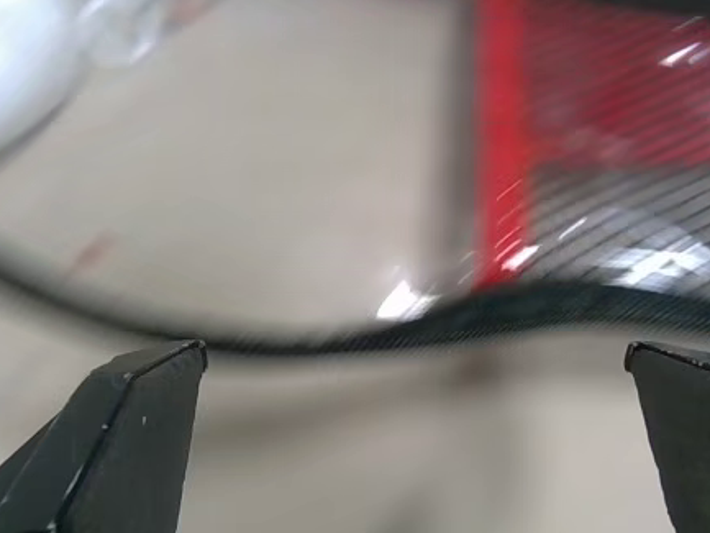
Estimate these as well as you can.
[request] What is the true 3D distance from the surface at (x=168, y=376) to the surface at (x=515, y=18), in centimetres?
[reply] ~14.9 centimetres.
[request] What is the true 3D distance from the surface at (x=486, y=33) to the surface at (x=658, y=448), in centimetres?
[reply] ~12.6 centimetres.
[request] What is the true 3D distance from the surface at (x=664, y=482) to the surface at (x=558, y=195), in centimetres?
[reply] ~8.1 centimetres.
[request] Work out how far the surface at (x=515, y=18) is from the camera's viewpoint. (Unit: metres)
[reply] ~0.186 metres.
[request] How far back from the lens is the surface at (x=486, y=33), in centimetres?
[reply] ~18.1 centimetres.
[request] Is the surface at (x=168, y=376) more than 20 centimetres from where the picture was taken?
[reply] No.
